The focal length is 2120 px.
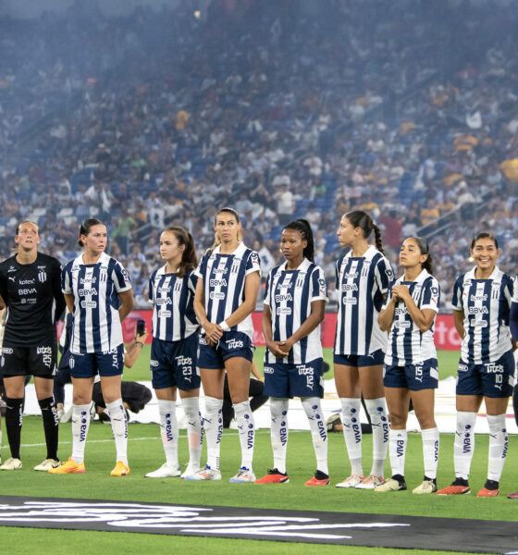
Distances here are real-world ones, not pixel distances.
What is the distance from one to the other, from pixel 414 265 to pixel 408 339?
0.54 meters

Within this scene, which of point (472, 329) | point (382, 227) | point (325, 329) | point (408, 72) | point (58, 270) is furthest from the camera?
point (408, 72)

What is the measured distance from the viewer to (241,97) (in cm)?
6675

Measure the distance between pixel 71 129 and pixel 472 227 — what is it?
18285 millimetres

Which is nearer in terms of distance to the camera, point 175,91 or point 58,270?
point 58,270

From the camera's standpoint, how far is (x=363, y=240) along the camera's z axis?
1520cm

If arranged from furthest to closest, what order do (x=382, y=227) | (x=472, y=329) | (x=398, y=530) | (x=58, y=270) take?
(x=382, y=227)
(x=58, y=270)
(x=472, y=329)
(x=398, y=530)

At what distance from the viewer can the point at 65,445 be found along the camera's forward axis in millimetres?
20141

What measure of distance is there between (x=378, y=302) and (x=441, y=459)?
3.28 meters

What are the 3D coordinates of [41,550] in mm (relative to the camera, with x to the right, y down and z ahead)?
(-1011, 1269, 9852)

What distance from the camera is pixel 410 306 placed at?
1408 centimetres

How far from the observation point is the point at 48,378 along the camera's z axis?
55.7ft

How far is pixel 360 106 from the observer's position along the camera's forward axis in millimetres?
63312

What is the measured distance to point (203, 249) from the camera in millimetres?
57812

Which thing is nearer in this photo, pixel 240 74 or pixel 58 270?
pixel 58 270

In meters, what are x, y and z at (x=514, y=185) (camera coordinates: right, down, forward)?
(6.74, -2.43, 55.91)

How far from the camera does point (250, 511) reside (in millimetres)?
12187

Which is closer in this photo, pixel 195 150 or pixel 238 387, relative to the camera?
pixel 238 387

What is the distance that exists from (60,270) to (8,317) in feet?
1.88

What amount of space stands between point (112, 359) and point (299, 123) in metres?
47.8

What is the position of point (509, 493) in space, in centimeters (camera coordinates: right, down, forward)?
(164, 142, 1395)

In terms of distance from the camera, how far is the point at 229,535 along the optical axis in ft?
34.7

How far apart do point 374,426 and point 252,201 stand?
44.9 metres
